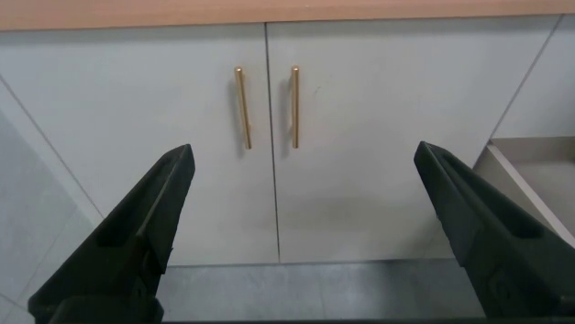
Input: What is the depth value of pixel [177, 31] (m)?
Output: Approx. 0.423 m
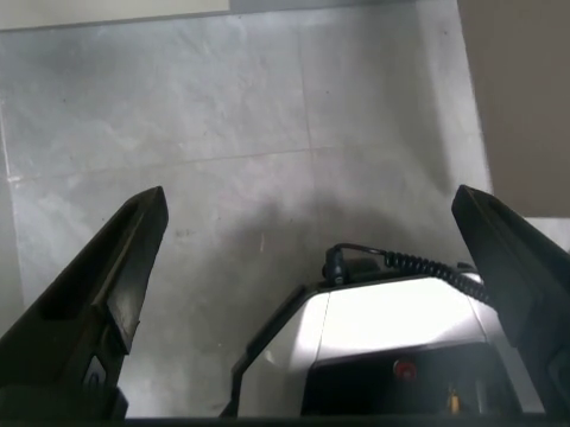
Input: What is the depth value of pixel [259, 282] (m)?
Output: Approx. 0.704 m
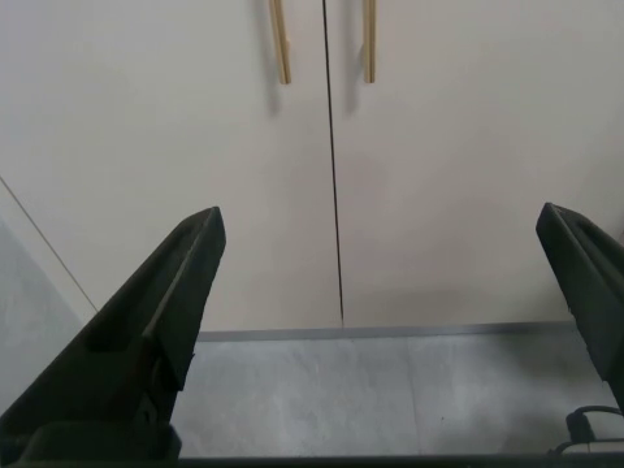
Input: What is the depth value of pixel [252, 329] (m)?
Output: Approx. 0.671 m
